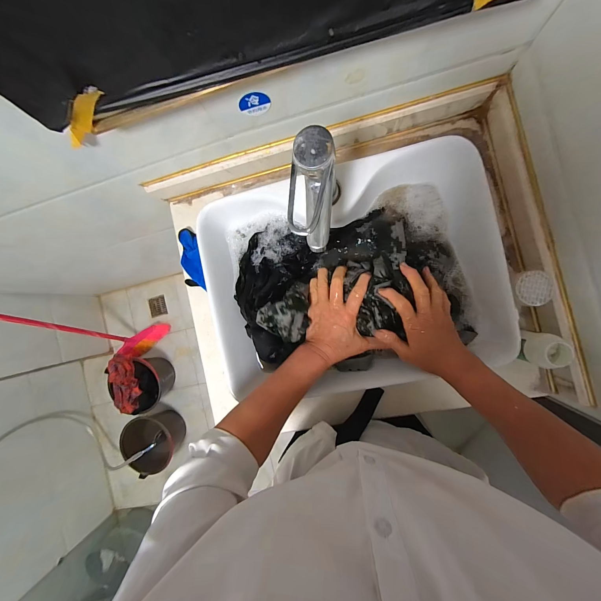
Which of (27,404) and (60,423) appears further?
(60,423)

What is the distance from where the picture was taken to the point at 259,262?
52.1 centimetres

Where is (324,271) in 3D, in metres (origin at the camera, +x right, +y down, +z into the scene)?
(0.043, -0.052, 0.482)

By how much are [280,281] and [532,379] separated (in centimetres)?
51.0

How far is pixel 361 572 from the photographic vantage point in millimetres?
184

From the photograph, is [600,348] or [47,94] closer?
[47,94]

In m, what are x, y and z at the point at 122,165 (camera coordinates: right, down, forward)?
(-0.360, -0.273, 0.555)

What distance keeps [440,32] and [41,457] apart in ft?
6.450

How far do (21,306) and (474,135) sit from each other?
1693 millimetres

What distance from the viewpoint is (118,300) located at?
1.464 meters

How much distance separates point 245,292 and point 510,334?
1.416 ft

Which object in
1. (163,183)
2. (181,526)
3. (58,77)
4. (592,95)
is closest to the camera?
(181,526)

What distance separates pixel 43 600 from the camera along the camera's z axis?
1.139 meters

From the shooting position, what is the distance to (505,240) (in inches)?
20.47

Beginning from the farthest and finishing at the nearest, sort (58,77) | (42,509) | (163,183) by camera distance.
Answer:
1. (42,509)
2. (163,183)
3. (58,77)

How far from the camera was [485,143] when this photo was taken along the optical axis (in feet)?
1.680

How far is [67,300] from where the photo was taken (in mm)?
1314

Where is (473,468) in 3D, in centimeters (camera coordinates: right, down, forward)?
(27.7, 26.9, 43.9)

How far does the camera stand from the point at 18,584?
108.7 centimetres

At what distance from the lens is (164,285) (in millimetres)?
1461

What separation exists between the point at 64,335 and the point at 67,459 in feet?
2.015

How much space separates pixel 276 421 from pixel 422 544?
0.782 feet

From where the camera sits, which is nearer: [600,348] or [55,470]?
[600,348]
